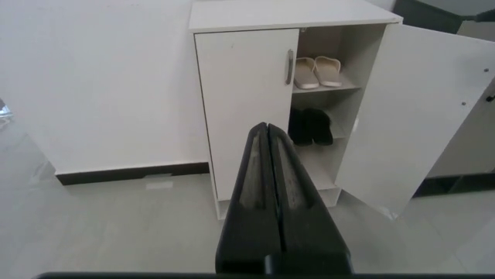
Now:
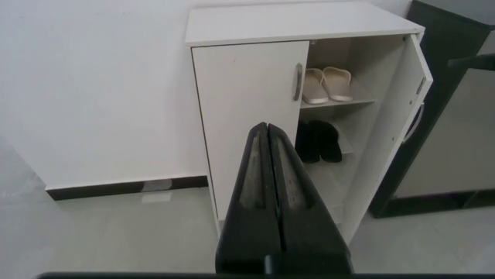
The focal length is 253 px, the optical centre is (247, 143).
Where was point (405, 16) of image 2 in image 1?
[391, 9]
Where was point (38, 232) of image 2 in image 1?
[48, 213]
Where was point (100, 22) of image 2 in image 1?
[110, 14]
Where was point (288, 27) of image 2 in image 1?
[280, 17]
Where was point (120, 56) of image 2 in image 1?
[128, 46]
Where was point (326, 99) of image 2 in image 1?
[316, 85]
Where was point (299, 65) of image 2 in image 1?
[290, 51]
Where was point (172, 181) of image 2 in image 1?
[175, 168]
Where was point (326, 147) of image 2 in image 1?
[318, 132]
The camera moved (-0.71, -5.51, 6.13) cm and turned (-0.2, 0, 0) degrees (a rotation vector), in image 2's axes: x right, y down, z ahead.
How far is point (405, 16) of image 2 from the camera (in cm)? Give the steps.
Match in image 1: (391, 9)
Lens distortion: small
Without the rotation = (391, 9) rotated by (0.2, 0, 0) degrees = (391, 8)
Disparity in x = 391 - 405 = -14 px
Pixels from centre = 391 - 247 = 144 px
Depth = (focal length * move right - pixels from centre * move ahead) / disparity = (253 * (-0.71) - 144 * 6.13) / (-14) = (-179.63 - 882.72) / (-14) = -1062.35 / (-14) = 75.9 cm
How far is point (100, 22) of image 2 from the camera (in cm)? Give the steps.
Match in image 1: (110, 14)
Lens distortion: small
Without the rotation = (110, 14) rotated by (0.2, 0, 0) degrees = (110, 13)
Disparity in x = 110 - 100 = 10 px
Pixels from centre = 110 - 247 = -137 px
Depth = (focal length * move right - pixels from centre * move ahead) / disparity = (253 * (-0.71) - (-137) * 6.13) / 10 = (-179.63 - (-839.81)) / 10 = 660.18 / 10 = 66.0 cm
